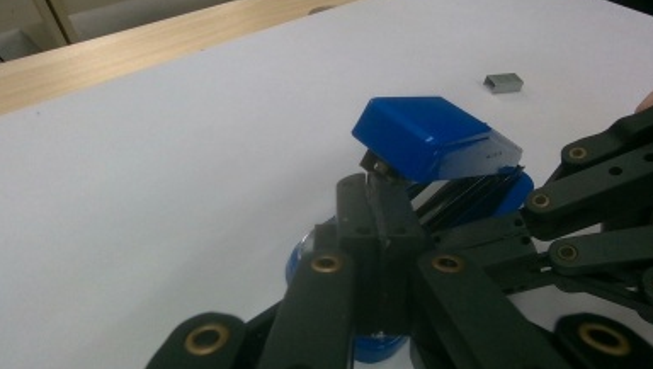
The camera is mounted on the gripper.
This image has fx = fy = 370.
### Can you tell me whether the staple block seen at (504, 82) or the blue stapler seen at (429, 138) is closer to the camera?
blue stapler

